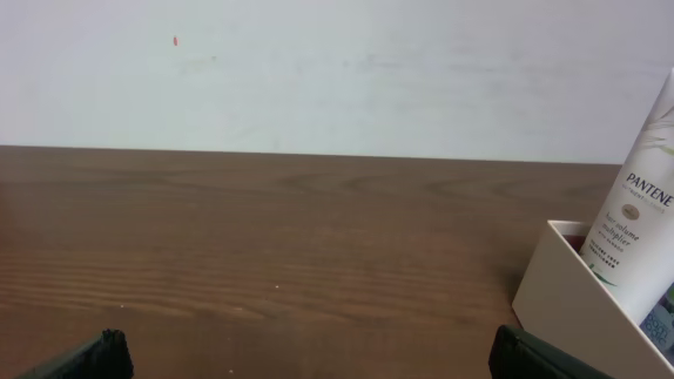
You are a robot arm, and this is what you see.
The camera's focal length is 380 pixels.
From the camera, how far is the tube at pixel (x=640, y=211) in cm? Just the number.

22.6

left/right distance from the fingertips to the tube at pixel (x=640, y=211)
(in cm)

right 20.4

